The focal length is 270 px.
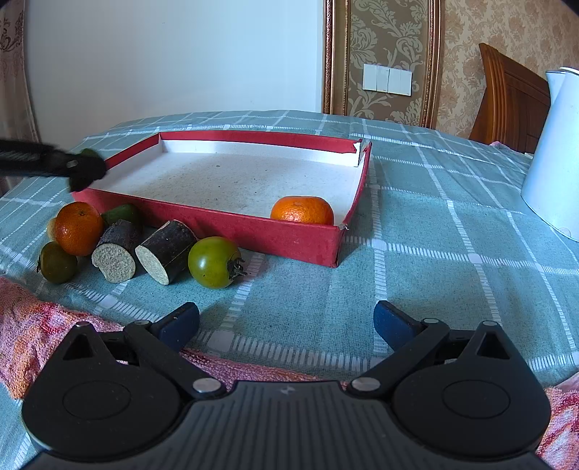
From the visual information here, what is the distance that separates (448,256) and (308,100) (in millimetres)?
817

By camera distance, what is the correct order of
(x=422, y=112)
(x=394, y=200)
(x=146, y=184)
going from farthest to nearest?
(x=422, y=112) → (x=146, y=184) → (x=394, y=200)

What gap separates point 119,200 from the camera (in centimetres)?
21.3

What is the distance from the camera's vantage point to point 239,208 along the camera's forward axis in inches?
9.78

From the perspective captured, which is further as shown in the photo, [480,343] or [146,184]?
[146,184]

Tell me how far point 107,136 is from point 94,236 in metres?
0.56

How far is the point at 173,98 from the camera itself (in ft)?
2.62

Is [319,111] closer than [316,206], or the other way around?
[316,206]

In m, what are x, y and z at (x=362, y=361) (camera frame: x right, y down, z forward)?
(0.040, 0.064, 0.129)

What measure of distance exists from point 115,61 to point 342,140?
0.95 metres

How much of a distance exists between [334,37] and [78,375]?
0.89m

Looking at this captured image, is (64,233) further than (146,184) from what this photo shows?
No

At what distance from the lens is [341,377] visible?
122mm

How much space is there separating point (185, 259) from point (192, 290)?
0.070 feet

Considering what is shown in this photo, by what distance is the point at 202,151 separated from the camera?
1.212 feet

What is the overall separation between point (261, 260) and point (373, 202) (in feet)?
0.45

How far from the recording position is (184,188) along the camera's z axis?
28.3 cm

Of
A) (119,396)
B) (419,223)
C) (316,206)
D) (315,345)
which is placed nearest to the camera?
(119,396)

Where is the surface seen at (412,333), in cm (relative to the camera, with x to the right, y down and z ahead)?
(4.8, 3.6, 9.2)

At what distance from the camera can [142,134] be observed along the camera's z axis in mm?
520

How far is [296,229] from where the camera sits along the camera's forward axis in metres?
0.17

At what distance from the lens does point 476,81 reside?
2.403 feet

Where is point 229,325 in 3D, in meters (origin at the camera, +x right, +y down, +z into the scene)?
(-0.033, 0.049, 0.148)
